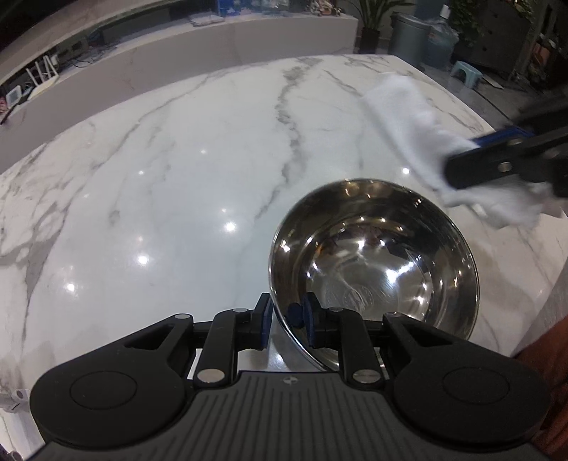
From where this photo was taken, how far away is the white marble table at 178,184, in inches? 10.0 in
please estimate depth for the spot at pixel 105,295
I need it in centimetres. 18.7 cm
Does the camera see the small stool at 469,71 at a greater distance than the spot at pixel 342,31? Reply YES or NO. YES
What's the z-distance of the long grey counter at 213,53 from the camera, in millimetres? 1058 mm
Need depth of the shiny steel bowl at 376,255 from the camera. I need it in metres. 0.181 m
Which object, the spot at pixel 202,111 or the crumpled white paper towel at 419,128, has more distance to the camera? The spot at pixel 202,111
